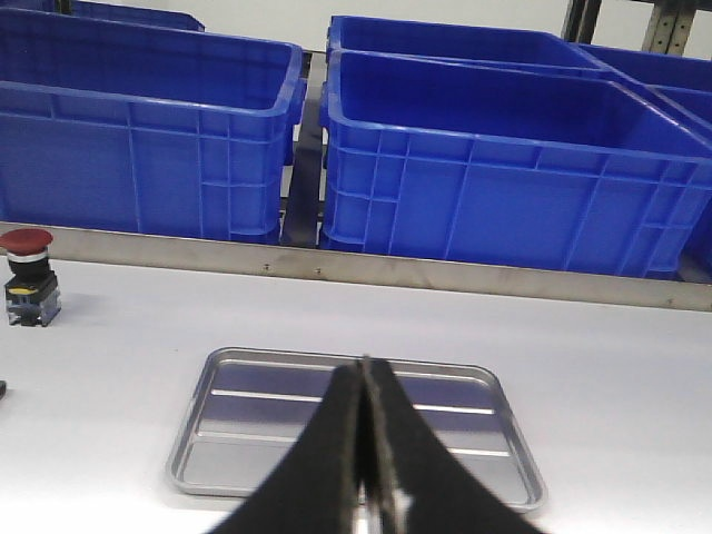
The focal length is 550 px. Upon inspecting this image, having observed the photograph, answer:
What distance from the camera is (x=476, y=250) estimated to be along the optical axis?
23.83 inches

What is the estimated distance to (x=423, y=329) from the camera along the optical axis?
1.733ft

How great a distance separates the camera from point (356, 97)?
812mm

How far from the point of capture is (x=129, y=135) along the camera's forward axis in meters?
0.524

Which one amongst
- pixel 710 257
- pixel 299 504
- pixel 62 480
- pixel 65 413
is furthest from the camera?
pixel 710 257

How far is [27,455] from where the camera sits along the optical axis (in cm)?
34.1

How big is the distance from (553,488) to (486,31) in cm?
92.6

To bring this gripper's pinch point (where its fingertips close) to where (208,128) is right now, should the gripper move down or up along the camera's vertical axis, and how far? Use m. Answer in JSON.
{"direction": "up", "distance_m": 0.151}

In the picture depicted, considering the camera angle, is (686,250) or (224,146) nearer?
(224,146)

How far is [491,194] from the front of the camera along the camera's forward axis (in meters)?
0.565

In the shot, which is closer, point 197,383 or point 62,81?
point 197,383

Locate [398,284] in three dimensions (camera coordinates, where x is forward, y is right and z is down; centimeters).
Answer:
(61.0, 5.1, 3.3)

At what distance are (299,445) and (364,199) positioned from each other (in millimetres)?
493

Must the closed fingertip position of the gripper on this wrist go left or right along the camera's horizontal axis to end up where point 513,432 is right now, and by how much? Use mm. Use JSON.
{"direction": "right", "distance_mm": 114}

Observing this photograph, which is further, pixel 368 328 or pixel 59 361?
pixel 368 328

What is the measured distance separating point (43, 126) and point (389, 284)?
37.7 cm

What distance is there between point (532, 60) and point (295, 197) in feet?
2.161

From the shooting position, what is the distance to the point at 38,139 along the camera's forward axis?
0.528 m

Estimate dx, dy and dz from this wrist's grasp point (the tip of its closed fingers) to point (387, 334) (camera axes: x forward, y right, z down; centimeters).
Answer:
(39.9, 3.0, 4.3)

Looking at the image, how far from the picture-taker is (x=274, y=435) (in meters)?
0.376

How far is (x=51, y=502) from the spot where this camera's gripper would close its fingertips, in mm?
282

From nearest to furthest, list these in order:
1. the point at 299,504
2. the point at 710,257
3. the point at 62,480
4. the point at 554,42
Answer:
the point at 299,504, the point at 62,480, the point at 710,257, the point at 554,42

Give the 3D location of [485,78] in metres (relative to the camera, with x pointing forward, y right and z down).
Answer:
(0.805, 0.194, -0.257)

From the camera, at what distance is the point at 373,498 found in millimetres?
93

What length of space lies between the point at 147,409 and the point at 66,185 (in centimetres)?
28.3

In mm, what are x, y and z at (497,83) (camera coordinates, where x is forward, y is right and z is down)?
(809, 213, -250)

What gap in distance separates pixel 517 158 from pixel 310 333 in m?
0.264
